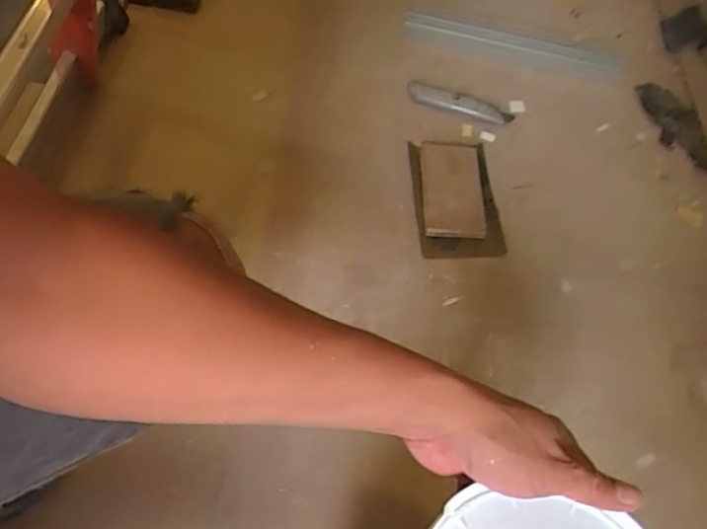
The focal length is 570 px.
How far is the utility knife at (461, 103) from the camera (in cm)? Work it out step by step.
Opposite edges: (407, 88), (513, 119)
Physical span parallel to the image plane ≈ 16.3 cm
Span in pixels = sqrt((513 - 407)^2 + (119 - 88)^2) = 110 px
Depth = focal length * physical span / span in pixels = 570 * 16.3 / 110 = 84.5 cm
